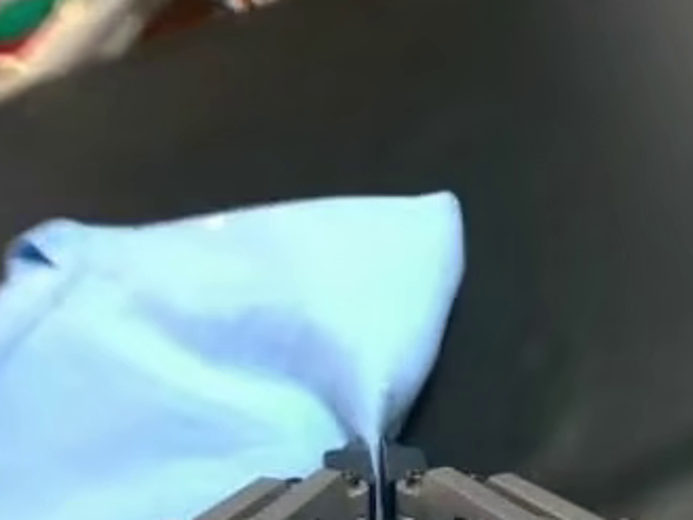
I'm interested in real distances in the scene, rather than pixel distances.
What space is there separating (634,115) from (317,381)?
0.185 metres

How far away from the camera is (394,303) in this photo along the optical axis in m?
0.254

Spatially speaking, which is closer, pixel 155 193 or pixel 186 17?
pixel 155 193

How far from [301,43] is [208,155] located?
0.414 ft

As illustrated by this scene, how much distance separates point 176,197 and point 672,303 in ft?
0.995

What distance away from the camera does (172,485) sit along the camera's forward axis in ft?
0.820

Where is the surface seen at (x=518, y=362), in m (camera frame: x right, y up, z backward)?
(0.061, -0.036, -0.245)

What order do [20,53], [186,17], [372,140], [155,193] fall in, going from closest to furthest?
[372,140] < [155,193] < [20,53] < [186,17]

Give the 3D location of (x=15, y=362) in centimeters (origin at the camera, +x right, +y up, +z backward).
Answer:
(-14.9, -4.6, -30.9)

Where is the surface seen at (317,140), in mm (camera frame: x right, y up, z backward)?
(-17, 70, -415)

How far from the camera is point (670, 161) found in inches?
11.20

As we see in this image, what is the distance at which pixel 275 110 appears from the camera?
1.529ft

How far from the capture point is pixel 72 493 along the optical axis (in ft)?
0.838

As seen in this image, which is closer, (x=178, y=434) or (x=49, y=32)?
(x=178, y=434)

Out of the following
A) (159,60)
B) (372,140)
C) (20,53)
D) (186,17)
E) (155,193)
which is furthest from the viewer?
(186,17)

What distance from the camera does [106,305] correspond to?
0.303 meters

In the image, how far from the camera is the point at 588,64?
1.168ft

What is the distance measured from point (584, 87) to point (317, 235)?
0.155m

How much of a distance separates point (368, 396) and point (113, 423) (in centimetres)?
10.2

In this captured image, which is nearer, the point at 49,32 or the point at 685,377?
the point at 685,377

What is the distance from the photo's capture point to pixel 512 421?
0.230 m

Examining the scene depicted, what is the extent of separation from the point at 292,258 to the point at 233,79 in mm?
291

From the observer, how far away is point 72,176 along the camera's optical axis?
0.537 meters
